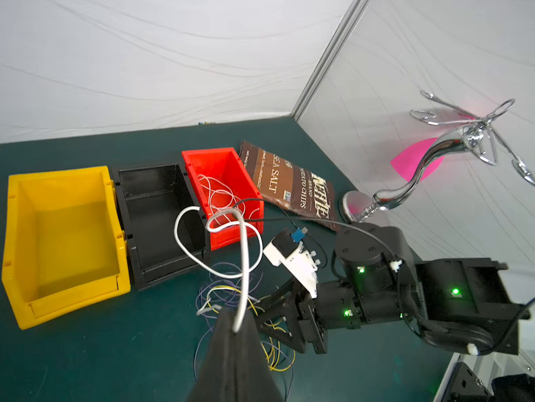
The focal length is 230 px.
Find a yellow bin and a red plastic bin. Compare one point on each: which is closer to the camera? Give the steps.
Yellow bin: pixel (65, 258), depth ≈ 33.5 cm
Red plastic bin: pixel (217, 163), depth ≈ 49.4 cm
Compare the depths: 33.5 < 49.4
Closer to the camera: yellow bin
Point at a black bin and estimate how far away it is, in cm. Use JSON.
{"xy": [155, 192], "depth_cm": 44.6}
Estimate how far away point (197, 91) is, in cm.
58.3
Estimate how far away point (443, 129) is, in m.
0.548
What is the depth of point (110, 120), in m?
0.510
